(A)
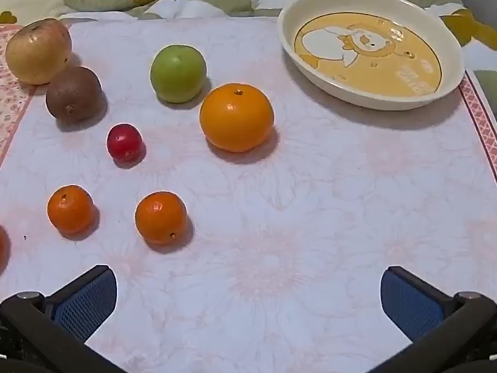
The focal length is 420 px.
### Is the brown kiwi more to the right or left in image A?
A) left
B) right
A)

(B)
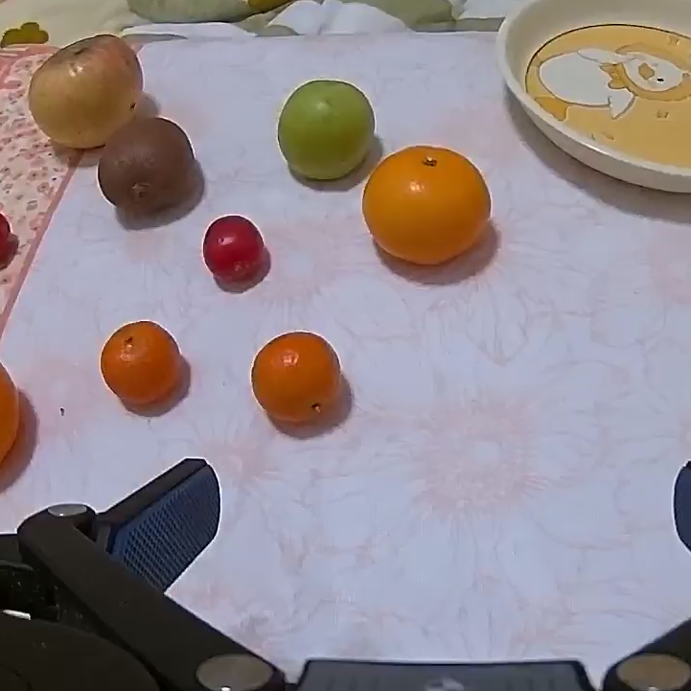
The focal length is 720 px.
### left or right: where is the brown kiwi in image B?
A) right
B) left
B)

